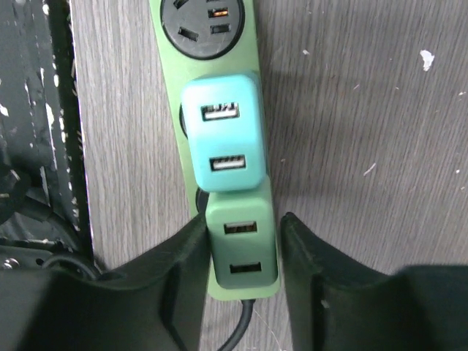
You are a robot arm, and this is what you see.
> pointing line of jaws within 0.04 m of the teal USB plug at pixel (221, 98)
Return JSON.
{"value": false}
